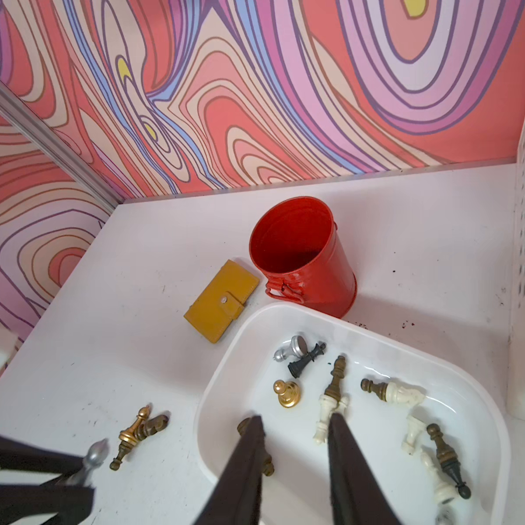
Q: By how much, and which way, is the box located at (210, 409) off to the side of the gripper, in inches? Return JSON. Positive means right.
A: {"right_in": -4}
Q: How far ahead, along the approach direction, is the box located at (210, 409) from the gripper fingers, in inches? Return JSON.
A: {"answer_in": 6}
